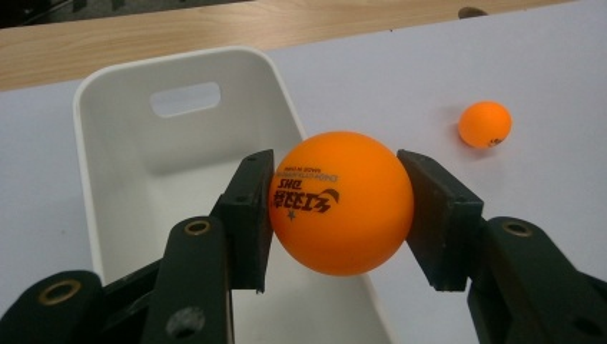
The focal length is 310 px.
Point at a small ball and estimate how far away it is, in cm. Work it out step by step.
Location: (484, 123)
Endpoints: (484, 101), (484, 149)
Apparent size = 149 - 101 = 48 px
Actual size: about 4.1 cm
Depth = focal length * actual size / apparent size = 310 * 4.1 / 48 = 26.5 cm
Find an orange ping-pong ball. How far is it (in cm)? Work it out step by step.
Location: (341, 201)
Endpoints: (269, 204), (413, 204)
Apparent size = 413 - 269 = 144 px
Actual size: about 4.1 cm
Depth = focal length * actual size / apparent size = 310 * 4.1 / 144 = 8.8 cm
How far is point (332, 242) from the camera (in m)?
0.08
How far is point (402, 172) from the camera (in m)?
0.09
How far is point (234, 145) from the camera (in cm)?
23.1
